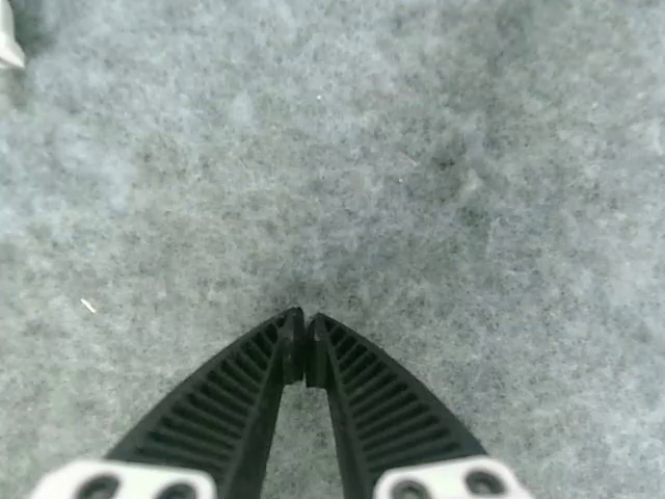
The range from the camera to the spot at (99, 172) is 11.9 cm.
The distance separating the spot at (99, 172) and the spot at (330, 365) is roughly 7.5 cm.
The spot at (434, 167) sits 12.6 cm from the camera.
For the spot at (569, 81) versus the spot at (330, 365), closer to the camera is the spot at (330, 365).
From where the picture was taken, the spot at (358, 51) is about 12.3 cm away.
